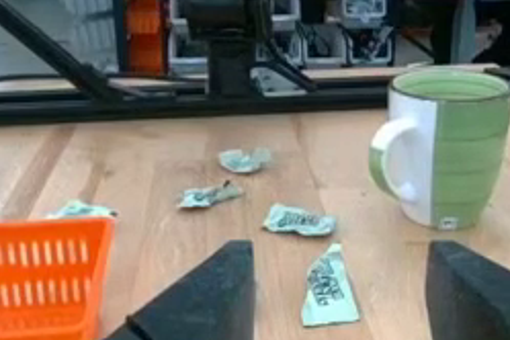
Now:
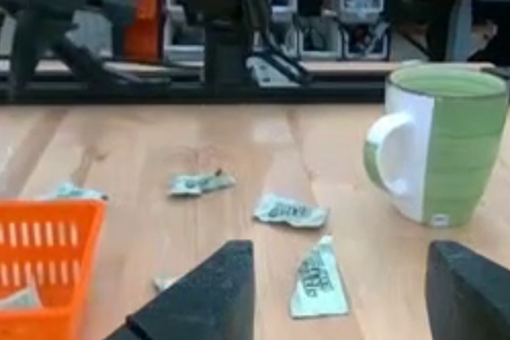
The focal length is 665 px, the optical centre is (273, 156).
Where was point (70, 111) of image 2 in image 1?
[77, 129]
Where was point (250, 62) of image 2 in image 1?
[254, 73]
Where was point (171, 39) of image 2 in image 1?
[175, 53]
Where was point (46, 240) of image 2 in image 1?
[56, 259]
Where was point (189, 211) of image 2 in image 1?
[198, 225]
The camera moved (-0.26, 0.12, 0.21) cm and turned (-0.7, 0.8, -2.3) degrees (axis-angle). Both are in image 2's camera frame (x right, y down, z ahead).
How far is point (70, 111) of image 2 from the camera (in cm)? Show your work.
Match in image 1: (77, 129)
Lens distortion: small
Corrected for the turn = (77, 129) rotated by (0.7, -0.8, 2.3) degrees = (68, 113)
Parallax in x = 68 - 70 = -2 px, too small to triangulate
Estimated depth: about 71.4 cm
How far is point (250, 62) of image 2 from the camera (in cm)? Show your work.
Match in image 1: (254, 73)
Lens distortion: small
Corrected for the turn = (254, 73) rotated by (0.7, -0.8, 2.3) degrees = (248, 64)
Parallax in x = 248 - 250 = -2 px, too small to triangulate
Estimated depth: about 77.0 cm
